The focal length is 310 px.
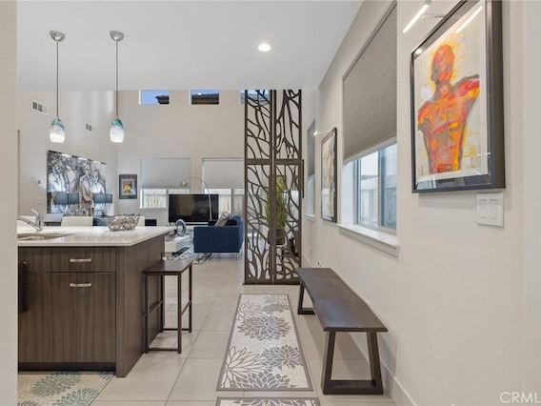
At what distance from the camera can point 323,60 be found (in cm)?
346

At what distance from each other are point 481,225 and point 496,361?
48cm

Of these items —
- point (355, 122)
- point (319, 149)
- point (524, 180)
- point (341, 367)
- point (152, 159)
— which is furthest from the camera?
point (152, 159)

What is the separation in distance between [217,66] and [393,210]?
2534 millimetres

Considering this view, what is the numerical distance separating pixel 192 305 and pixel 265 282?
1311mm

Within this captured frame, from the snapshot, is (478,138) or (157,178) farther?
(157,178)

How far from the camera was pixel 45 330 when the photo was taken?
2.06 meters

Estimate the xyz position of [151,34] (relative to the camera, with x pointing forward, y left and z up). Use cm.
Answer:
(287, 112, 158)

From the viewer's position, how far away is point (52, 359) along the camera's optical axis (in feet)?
6.80

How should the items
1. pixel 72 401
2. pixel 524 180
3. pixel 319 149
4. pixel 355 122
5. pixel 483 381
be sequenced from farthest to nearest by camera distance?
1. pixel 319 149
2. pixel 355 122
3. pixel 72 401
4. pixel 483 381
5. pixel 524 180

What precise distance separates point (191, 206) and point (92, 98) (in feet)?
13.2

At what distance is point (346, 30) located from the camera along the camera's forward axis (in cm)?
286

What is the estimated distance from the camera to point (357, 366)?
7.50 ft

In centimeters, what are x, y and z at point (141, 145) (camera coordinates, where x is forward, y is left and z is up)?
(989, 421, 187)

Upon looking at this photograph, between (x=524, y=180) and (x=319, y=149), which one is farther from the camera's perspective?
(x=319, y=149)

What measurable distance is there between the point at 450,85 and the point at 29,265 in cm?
264

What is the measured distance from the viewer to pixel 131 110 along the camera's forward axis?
992cm

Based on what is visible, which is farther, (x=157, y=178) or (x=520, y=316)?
(x=157, y=178)

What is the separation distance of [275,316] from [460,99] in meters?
2.64

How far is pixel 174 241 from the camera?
21.2ft

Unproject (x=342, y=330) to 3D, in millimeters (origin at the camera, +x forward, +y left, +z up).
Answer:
(1785, -409, -728)

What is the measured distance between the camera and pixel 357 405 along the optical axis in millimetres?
1850

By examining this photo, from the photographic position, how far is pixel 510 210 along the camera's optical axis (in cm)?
105
